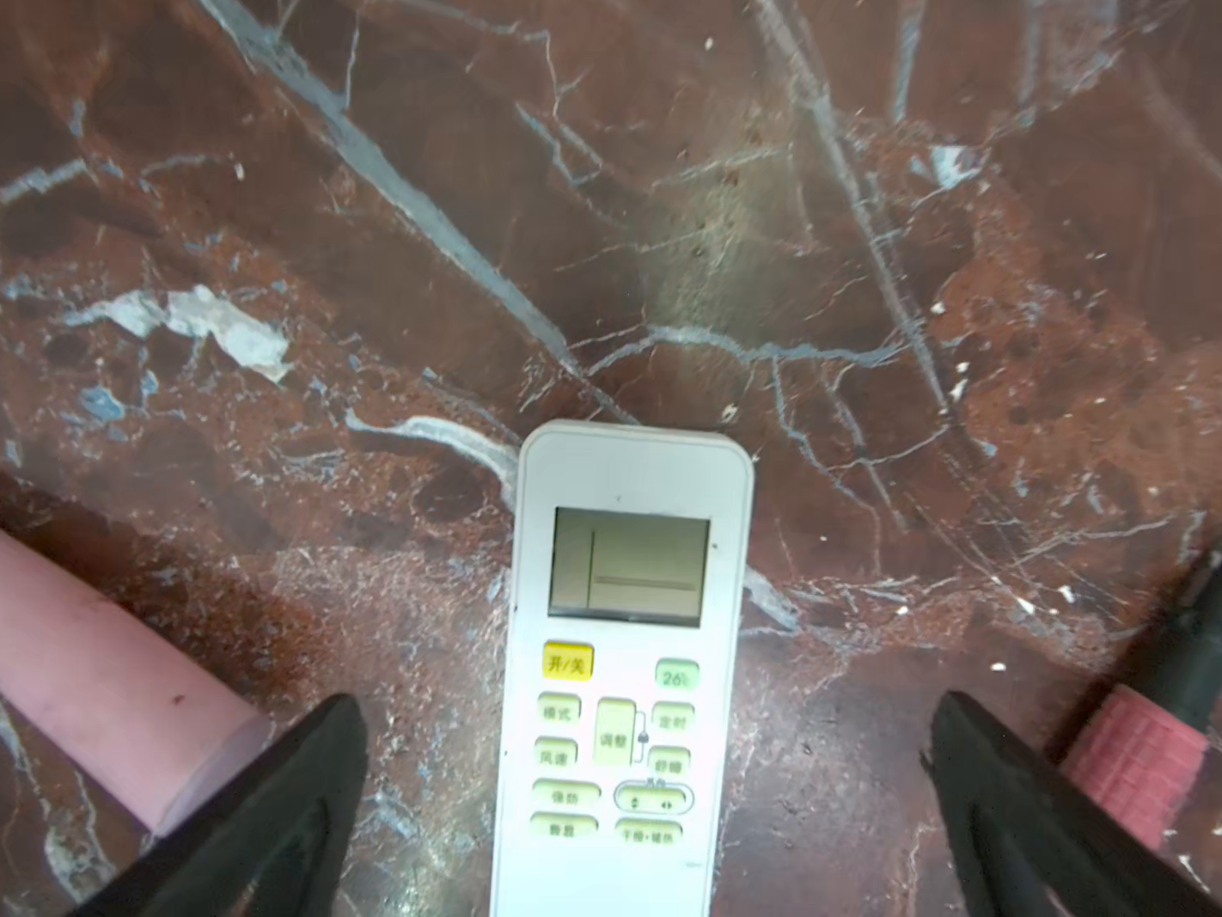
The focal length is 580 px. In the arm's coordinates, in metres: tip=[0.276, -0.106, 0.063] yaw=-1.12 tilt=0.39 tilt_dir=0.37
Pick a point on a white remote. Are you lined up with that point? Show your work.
White remote: at (634, 503)
Where the gripper would land: (634, 603)
Offset right in the picture ≈ -0.001 m
Offset up in the picture ≈ 0.024 m
Picture right, in the arm's axes = (cos(yaw), sin(yaw)) = (cos(-1.12), sin(-1.12)) = (0.436, -0.900)
Picture up, in the arm's axes = (-sin(yaw), cos(yaw)) = (0.900, 0.436)
Move = offset right × picture right + offset up × picture up = -0.001 × (0.436, -0.900) + 0.024 × (0.900, 0.436) = (0.021, 0.011) m
New position = tip + move = (0.276, -0.106) + (0.021, 0.011) = (0.297, -0.095) m
Length of the move = √(0.021² + 0.011²) = 0.024 m
Lined up (within 0.02 m)? 0.024 ≥ 0.02, so no
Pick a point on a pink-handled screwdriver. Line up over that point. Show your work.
Pink-handled screwdriver: at (1139, 750)
Where the gripper would land: (634, 603)
Offset right in the picture ≈ 0.123 m
Offset up in the picture ≈ -0.034 m
Picture right, in the arm's axes = (cos(yaw), sin(yaw)) = (cos(-1.12), sin(-1.12)) = (0.436, -0.900)
Picture up, in the arm's axes = (-sin(yaw), cos(yaw)) = (0.900, 0.436)
Move = offset right × picture right + offset up × picture up = 0.123 × (0.436, -0.900) + (-0.034) × (0.900, 0.436) = (0.023, -0.126) m
New position = tip + move = (0.276, -0.106) + (0.023, -0.126) = (0.299, -0.232) m
Length of the move = √(0.023² + (-0.126)²) = 0.128 m
Lined up before the move (within 0.02 m)? 0.128 ≥ 0.02, so no
